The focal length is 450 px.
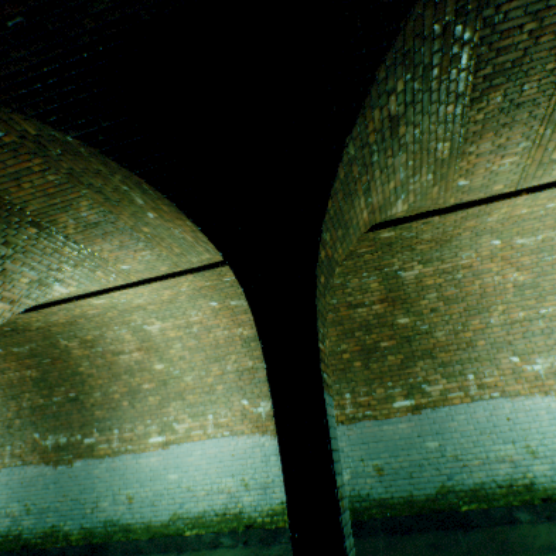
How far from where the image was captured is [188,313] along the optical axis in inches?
344

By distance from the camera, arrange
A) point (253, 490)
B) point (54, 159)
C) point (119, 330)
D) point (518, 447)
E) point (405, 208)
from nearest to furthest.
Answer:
point (54, 159) → point (405, 208) → point (518, 447) → point (253, 490) → point (119, 330)

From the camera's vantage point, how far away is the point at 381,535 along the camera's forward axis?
7.54 m

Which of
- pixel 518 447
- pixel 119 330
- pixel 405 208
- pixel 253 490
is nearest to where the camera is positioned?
pixel 405 208

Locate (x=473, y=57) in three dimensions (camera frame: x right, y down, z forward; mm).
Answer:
(1703, -1932, 4020)

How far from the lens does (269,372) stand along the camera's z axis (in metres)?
3.98

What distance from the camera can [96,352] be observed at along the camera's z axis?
9.47 m

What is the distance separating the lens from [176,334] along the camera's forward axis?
357 inches

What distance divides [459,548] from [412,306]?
383cm

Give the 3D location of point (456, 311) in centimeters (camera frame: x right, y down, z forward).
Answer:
(318, 61, 819)

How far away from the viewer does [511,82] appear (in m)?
4.38

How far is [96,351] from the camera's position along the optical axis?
9455 mm

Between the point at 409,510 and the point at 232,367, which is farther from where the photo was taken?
the point at 232,367

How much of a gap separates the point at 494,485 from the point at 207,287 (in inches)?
228

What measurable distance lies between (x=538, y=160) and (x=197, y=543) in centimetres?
837

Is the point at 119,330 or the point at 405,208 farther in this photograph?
the point at 119,330

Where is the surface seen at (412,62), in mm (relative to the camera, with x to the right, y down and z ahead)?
(1094, -1760, 3745)

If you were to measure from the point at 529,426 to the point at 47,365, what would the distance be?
9497mm

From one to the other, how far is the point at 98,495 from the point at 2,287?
5488mm

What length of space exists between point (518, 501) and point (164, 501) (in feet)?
20.8

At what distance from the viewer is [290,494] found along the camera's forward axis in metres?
3.63

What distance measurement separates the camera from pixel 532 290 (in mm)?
7907

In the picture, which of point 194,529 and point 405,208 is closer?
point 405,208
